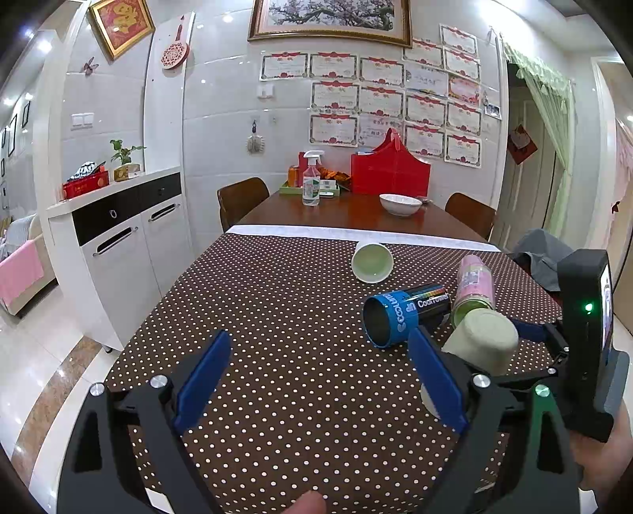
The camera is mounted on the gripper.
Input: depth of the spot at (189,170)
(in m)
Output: Approx. 1.365 metres
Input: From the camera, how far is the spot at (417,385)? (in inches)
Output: Approx. 9.3 inches
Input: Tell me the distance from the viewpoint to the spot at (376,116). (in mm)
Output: Approx. 1180 millimetres
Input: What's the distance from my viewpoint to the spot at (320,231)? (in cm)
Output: Approx. 66.3 centimetres
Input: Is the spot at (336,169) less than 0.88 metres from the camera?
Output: No
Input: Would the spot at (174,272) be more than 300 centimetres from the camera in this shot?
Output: No
